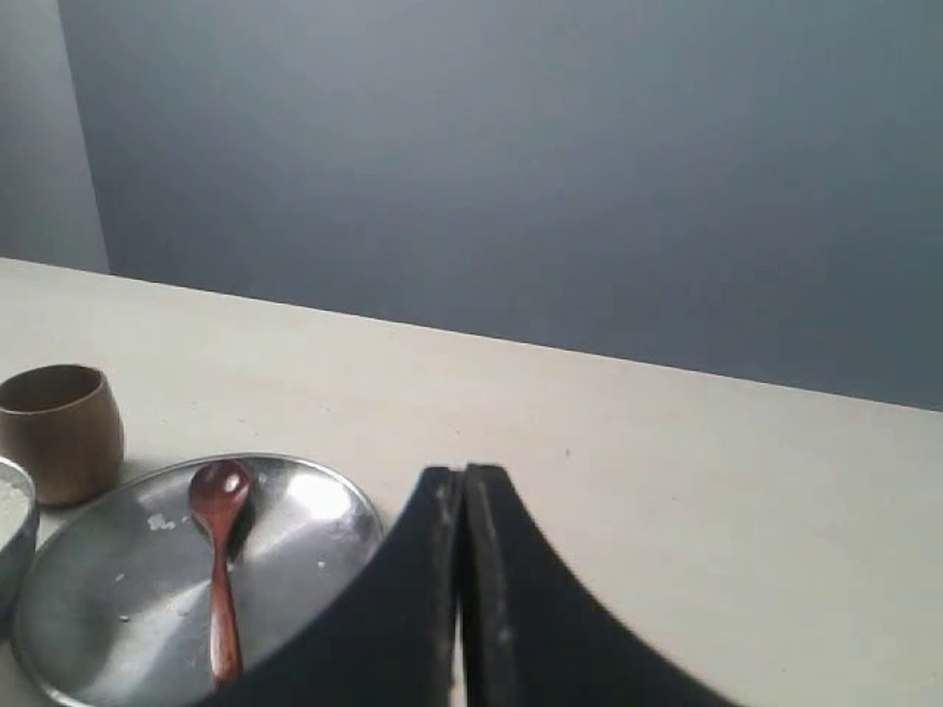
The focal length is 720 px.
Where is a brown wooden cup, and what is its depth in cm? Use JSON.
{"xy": [61, 420], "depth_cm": 46.2}
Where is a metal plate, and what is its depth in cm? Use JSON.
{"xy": [112, 614], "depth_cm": 40.7}
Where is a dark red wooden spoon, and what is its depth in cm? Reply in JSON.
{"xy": [221, 485], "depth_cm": 48.5}
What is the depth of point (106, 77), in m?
1.01
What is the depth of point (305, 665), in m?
0.06
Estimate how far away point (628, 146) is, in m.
0.85
